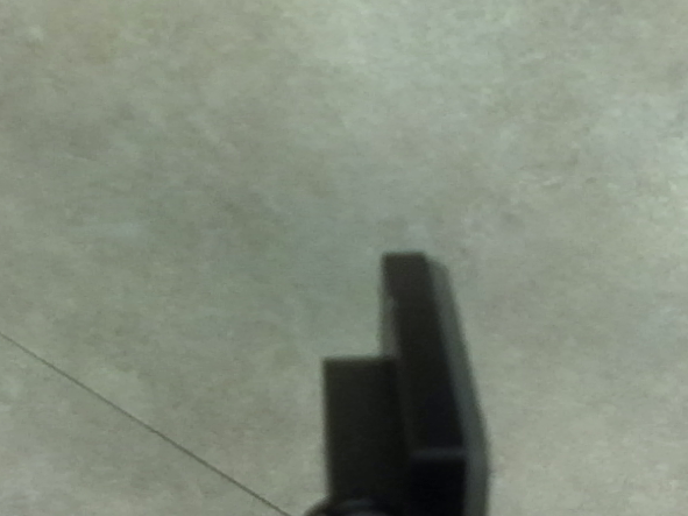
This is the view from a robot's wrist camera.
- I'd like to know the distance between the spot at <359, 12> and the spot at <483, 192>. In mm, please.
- 47 millimetres.
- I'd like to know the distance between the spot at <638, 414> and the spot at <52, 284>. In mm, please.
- 135 millimetres.
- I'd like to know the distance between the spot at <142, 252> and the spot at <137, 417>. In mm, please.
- 46 millimetres.
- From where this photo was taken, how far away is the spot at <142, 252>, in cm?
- 26.3 centimetres.
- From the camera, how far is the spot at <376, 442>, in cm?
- 12.4 centimetres.
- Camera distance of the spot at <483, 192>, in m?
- 0.256 metres.
